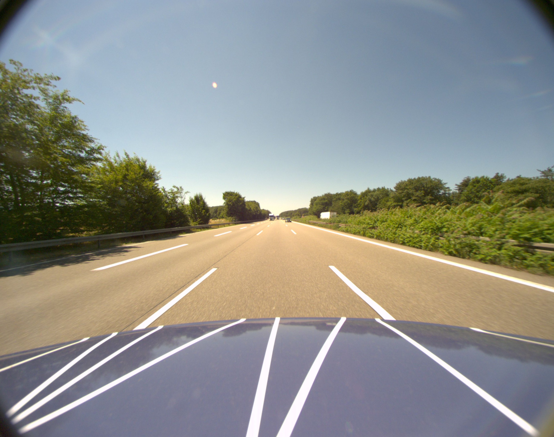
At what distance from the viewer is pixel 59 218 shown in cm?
1064

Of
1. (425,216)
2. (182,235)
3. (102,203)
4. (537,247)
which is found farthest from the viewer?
(182,235)

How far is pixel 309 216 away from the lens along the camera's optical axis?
48.5 m

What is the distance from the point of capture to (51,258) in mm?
9359

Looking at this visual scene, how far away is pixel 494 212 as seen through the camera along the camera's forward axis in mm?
7201

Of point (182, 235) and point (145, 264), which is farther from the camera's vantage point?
point (182, 235)

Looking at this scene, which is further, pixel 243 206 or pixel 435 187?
pixel 435 187

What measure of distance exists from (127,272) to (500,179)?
100501mm

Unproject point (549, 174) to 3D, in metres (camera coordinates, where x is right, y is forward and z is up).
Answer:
(79.40, 56.96, 13.63)

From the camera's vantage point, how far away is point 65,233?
11.1 metres

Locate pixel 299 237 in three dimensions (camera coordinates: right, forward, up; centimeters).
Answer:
(169, 1513, -133)

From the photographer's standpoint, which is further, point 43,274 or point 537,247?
point 43,274

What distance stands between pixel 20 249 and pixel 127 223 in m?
8.01

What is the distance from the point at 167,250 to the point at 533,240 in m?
14.3

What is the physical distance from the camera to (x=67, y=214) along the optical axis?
11.2 metres

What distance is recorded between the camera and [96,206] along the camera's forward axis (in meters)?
13.2

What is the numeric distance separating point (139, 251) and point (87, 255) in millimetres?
2194

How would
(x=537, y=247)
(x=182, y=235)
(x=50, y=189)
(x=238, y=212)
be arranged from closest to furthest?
(x=537, y=247) < (x=50, y=189) < (x=182, y=235) < (x=238, y=212)

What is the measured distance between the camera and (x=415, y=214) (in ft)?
32.7

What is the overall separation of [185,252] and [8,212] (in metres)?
8.42

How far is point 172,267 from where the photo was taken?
275 inches

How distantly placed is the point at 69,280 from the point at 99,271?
890mm

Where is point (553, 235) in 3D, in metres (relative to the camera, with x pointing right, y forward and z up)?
(7.35, 5.19, -0.39)
